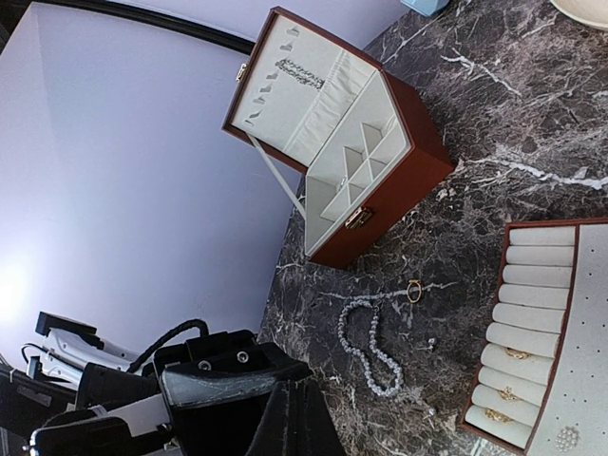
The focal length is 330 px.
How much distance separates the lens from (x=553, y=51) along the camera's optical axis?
20.0 cm

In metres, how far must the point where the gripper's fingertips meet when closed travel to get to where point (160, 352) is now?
0.105

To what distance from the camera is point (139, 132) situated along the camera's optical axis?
0.712 metres

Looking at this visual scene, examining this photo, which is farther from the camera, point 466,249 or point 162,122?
point 162,122

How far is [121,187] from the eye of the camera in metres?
0.702

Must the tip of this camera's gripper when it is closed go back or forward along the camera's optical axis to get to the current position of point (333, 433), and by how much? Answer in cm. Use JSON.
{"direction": "back", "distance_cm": 2.9}

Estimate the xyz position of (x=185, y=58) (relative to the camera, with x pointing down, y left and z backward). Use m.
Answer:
(-0.450, 0.289, -0.747)

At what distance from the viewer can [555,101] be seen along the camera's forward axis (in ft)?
0.651

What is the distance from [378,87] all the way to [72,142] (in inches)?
27.81

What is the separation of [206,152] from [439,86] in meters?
0.577

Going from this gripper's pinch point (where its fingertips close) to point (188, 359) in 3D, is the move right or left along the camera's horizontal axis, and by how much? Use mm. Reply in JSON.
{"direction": "left", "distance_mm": 61}

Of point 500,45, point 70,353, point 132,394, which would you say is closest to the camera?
point 132,394

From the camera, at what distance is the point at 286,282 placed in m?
0.677

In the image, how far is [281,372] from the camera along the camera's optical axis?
0.105 metres

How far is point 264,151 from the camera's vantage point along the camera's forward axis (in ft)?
1.787

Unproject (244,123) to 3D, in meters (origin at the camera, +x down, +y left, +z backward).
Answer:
(-0.179, 0.086, -0.528)

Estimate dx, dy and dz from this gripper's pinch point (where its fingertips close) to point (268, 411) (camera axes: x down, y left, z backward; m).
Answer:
(-0.005, 0.007, 0.020)

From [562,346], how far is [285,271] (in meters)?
0.595

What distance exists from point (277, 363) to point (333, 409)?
0.306 metres

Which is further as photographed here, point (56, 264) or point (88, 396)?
point (56, 264)

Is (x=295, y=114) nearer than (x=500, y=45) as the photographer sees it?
No

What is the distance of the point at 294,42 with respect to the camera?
16.14 inches

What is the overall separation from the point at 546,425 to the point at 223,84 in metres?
0.890

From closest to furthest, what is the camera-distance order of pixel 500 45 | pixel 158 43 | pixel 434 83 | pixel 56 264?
pixel 500 45, pixel 434 83, pixel 56 264, pixel 158 43

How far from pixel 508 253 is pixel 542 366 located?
86 millimetres

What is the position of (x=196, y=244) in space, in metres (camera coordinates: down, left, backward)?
(0.038, 0.241, -0.766)

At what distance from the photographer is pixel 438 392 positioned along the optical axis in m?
0.244
